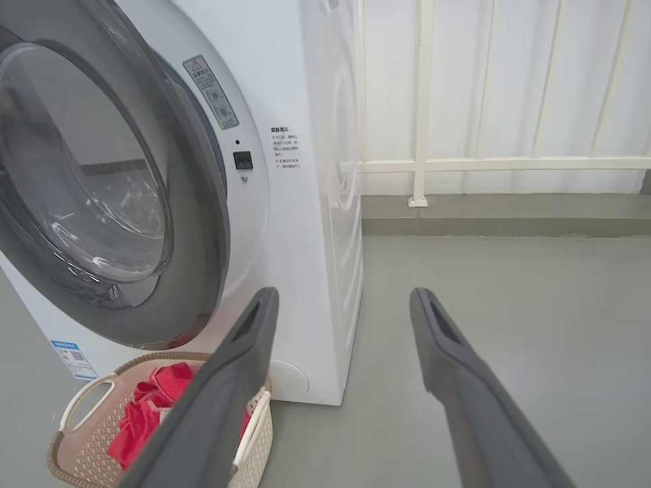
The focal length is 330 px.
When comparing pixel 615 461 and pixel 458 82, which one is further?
pixel 458 82

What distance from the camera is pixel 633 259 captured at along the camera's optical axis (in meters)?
0.978

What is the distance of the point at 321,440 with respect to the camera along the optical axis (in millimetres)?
562

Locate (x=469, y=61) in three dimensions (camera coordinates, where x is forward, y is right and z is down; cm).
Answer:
(116.7, 49.2, -62.4)

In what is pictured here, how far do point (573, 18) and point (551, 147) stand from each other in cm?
41.3

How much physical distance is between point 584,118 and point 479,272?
0.739m

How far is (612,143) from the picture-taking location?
1.209 m

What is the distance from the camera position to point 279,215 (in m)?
0.435

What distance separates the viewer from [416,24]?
1.145 metres

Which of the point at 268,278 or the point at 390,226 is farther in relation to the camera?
the point at 390,226

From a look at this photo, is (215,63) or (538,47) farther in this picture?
(538,47)

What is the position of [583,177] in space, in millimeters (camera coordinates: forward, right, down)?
(1273, 1004, -261)

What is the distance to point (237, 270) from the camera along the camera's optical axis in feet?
1.649

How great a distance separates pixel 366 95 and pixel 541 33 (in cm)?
60.5

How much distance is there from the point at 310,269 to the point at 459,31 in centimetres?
110.4

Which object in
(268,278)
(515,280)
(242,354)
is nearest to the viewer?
(242,354)

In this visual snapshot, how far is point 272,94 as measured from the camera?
1.221 ft

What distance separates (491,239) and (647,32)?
842mm

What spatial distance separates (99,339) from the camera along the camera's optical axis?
2.064ft

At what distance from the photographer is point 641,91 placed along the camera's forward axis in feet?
3.713

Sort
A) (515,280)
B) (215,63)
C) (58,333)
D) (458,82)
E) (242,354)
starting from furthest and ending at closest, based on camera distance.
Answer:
(458,82) → (515,280) → (58,333) → (215,63) → (242,354)

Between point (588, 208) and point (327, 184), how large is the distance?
1.186 metres

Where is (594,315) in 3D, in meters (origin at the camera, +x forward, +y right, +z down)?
(0.781, 0.665, 0.176)
